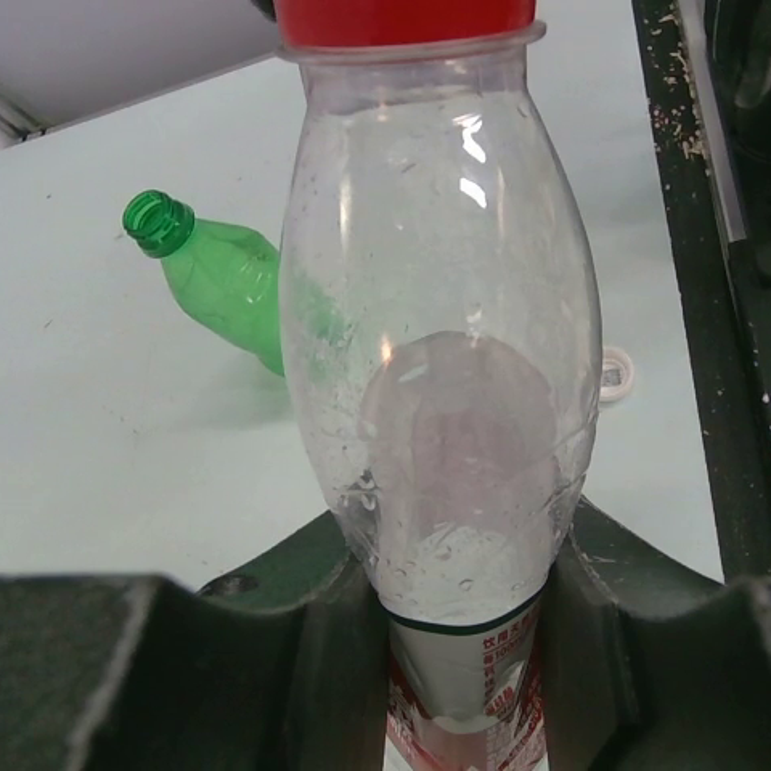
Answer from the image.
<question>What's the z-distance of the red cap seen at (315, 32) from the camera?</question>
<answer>71 millimetres.</answer>
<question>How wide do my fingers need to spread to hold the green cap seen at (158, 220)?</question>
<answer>32 millimetres.</answer>
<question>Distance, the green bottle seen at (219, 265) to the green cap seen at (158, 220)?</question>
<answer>35 millimetres.</answer>
